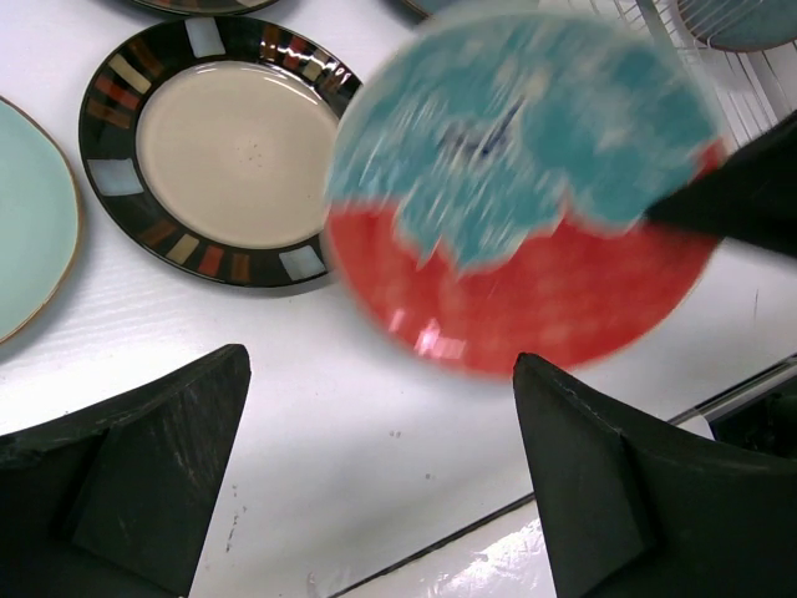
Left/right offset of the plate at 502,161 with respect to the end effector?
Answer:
right 60 mm
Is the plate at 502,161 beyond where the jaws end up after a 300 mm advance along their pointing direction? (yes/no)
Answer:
no
